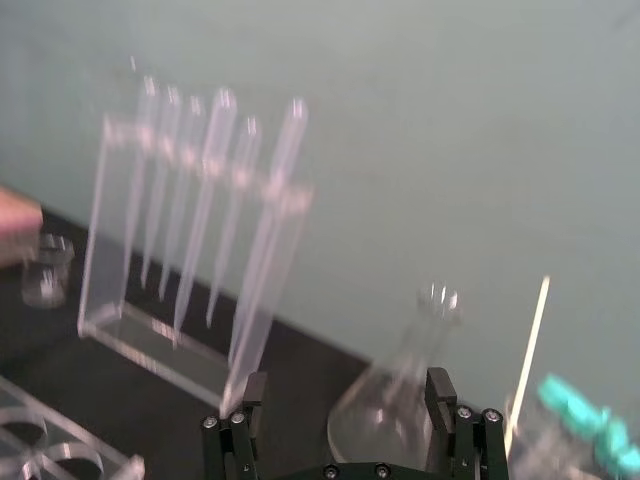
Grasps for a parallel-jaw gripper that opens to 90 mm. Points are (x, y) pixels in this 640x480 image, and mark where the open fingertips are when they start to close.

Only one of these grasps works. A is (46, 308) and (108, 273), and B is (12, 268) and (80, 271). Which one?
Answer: B

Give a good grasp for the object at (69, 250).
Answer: [[5, 277], [83, 277]]

